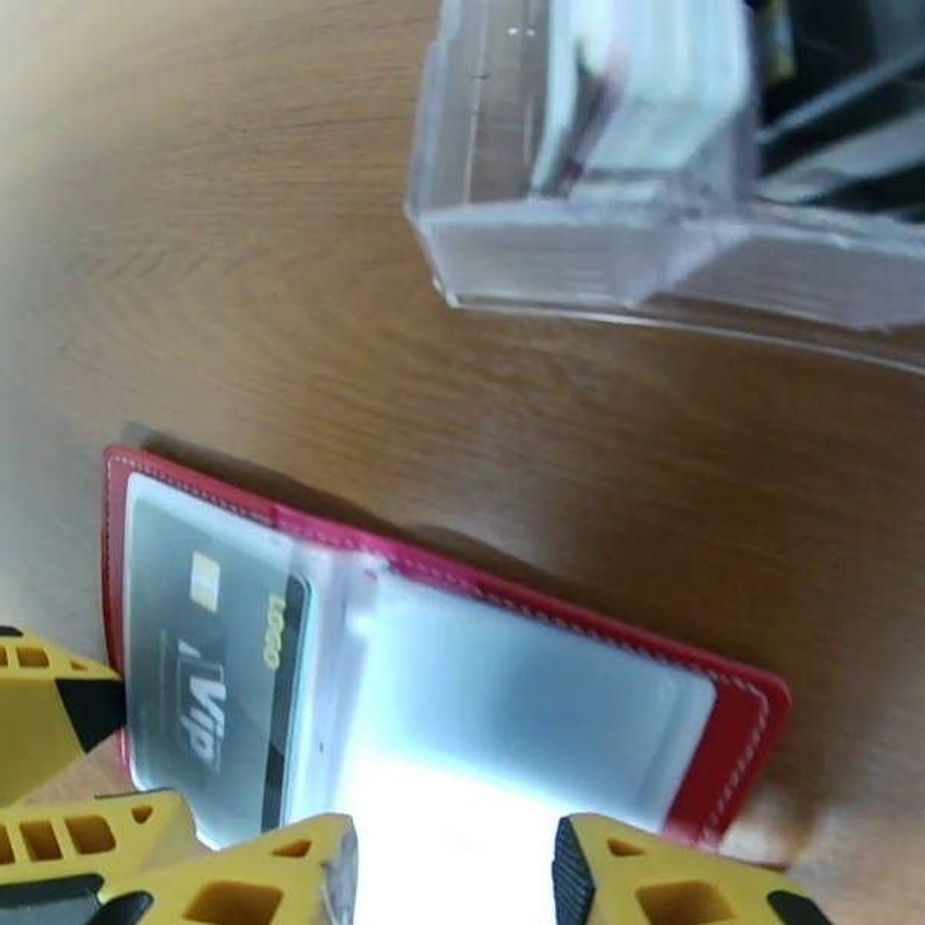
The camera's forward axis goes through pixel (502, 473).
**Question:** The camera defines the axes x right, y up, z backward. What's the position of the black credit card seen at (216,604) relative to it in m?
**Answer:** (-0.055, -0.021, -0.125)

